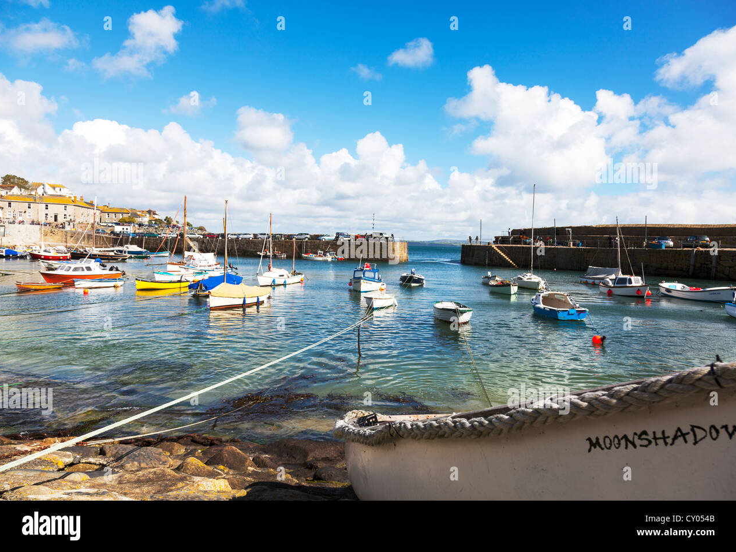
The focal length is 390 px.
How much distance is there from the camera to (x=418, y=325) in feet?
80.9

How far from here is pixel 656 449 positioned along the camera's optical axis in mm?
2577

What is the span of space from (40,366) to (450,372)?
15.5m

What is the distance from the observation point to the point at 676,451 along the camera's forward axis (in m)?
2.52

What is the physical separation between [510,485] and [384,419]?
99.0 inches

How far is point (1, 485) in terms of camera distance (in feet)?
16.2

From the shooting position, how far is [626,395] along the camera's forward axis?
2.55 meters

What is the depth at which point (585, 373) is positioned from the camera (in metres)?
15.2

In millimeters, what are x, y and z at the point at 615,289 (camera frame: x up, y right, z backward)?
(-1364, 24738, -39171)

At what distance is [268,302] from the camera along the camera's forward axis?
3294 centimetres

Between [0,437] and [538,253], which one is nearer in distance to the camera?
[0,437]

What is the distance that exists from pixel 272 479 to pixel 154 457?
220 cm

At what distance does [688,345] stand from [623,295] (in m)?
20.4

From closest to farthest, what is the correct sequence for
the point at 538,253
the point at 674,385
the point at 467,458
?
the point at 674,385
the point at 467,458
the point at 538,253

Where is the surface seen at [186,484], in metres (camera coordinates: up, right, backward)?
(-3.01, -2.62, -5.67)

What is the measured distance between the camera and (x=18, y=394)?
12.0 m

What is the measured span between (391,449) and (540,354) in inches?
624

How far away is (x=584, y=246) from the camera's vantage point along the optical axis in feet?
238

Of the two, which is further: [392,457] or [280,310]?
[280,310]

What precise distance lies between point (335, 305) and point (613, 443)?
100ft

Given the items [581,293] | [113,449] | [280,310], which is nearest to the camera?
[113,449]

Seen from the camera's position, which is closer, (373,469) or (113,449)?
(373,469)

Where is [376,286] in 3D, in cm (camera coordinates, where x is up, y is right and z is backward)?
(-99, 78, -3816)
